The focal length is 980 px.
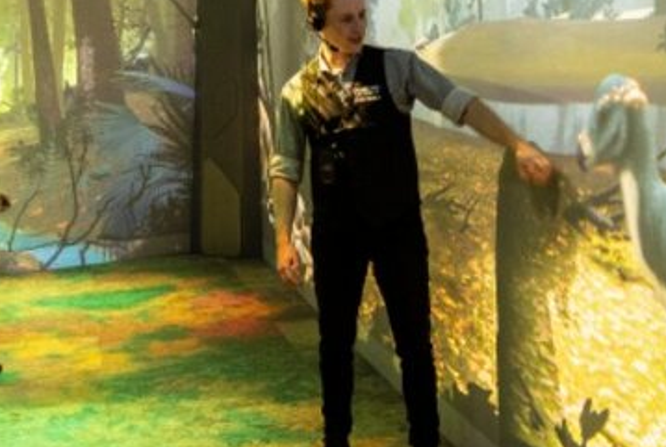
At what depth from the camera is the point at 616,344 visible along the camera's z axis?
2329mm

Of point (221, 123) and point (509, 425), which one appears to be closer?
point (509, 425)

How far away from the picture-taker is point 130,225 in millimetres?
6101

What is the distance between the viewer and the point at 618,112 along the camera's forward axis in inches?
86.9

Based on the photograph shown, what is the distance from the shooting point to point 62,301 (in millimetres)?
5190

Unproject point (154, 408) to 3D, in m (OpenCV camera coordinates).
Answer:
(-0.66, 0.68, 3.66)

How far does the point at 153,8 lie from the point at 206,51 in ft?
1.41

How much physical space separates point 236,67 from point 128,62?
26.6 inches

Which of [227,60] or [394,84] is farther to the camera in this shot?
[227,60]

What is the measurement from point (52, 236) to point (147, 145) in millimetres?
816

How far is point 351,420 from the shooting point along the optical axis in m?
3.26

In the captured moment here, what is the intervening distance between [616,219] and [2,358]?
9.48 feet

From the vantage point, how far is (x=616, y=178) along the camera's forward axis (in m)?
2.24

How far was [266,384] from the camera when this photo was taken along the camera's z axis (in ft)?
12.9

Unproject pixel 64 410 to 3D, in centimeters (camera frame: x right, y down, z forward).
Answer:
(-100, 70, 362)

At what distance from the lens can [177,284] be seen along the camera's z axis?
18.2 ft

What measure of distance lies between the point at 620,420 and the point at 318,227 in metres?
0.92

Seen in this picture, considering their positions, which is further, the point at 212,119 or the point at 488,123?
the point at 212,119

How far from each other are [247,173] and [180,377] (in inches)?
93.5

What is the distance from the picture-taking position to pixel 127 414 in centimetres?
360

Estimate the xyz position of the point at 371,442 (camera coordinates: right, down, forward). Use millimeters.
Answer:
(110, 715, 3422)
